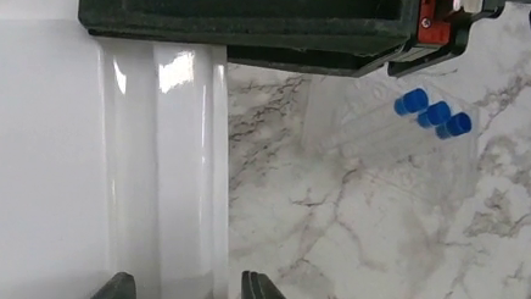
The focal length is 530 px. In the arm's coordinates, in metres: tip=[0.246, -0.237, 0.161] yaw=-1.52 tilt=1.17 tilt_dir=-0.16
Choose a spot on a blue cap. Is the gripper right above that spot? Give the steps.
Blue cap: pixel (414, 101)
Going straight down, the gripper lands at: (190, 284)
Error right in the image ≈ 0.164 m
Error up in the image ≈ 0.119 m
Image right, in the arm's axes = (cos(yaw), sin(yaw)) = (cos(-1.52), sin(-1.52)) = (0.051, -0.999)
Image up, in the arm's axes = (-sin(yaw), cos(yaw)) = (0.999, 0.051)
Move = error right × image right + error up × image up = 0.164 × (0.051, -0.999) + 0.119 × (0.999, 0.051) = (0.127, -0.158) m
Target = tip + move = (0.246, -0.237) + (0.127, -0.158) = (0.373, -0.395) m
Distance to move = √(0.127² + (-0.158)²) = 0.203 m
Lined up (within 0.02 m)? 0.203 ≥ 0.02, so no
